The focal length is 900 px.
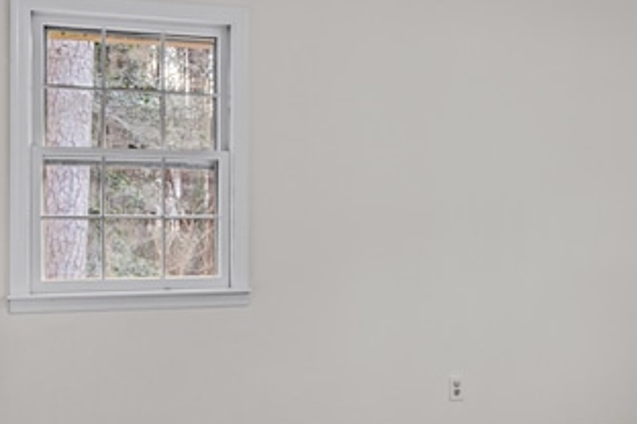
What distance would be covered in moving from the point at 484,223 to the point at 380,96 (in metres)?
0.81

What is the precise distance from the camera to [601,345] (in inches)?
180

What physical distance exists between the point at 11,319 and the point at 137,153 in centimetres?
85

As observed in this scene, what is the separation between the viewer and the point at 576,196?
4.53 metres

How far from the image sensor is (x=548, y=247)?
4.49 metres

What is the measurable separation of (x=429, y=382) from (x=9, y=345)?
6.12ft

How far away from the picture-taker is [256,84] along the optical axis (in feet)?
13.4

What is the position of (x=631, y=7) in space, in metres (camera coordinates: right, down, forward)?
(1.65, -1.08, 4.61)

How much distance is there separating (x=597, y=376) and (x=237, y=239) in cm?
200

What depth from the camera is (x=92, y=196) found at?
13.2 feet

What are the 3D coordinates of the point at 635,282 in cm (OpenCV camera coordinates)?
(167, 37, 463)

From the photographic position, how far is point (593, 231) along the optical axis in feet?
14.9

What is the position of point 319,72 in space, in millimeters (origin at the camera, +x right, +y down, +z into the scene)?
(9, -639, 4160)

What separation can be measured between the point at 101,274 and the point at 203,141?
726 mm

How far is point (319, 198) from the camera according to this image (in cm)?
417

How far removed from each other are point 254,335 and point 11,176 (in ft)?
3.97

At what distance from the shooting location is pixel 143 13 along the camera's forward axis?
3.95 metres

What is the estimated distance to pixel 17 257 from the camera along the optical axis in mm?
3819
